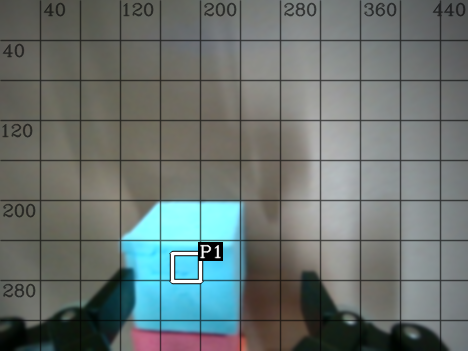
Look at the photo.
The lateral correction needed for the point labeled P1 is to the left.
